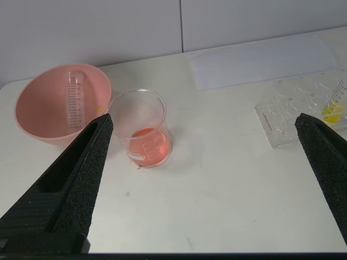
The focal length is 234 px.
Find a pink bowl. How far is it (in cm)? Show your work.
Position in the image: (35, 108)
Endpoints: (26, 133), (98, 69)
Apparent span = √((98 − 26)² + (133 − 69)²) = 96 px
Actual span ≈ 14.9 cm
Depth = focal length × actual span ÷ apparent span = 234 × 14.9 ÷ 96 = 36.3 cm
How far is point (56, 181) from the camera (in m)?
0.078
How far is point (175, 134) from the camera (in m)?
0.411
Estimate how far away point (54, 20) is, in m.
0.396
